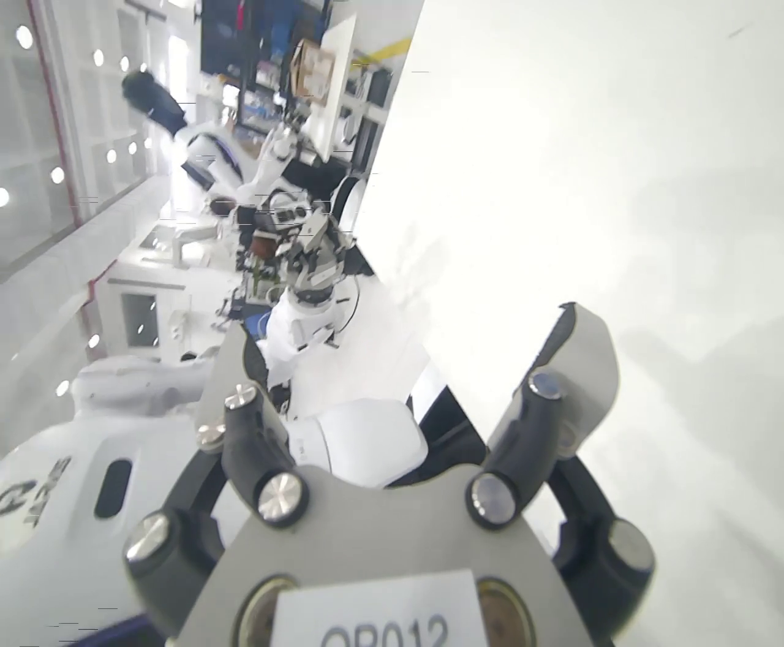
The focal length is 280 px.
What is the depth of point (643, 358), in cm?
19.3
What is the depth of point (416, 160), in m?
0.49
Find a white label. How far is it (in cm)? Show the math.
Location: (380, 613)
Edges: (275, 608), (480, 608)
Apparent span = 480 - 275 = 205 px
Physical span ≈ 3.2 cm
Depth = focal length * physical span / apparent span = 280 * 3.2 / 205 = 4.4 cm
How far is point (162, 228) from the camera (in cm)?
507.2
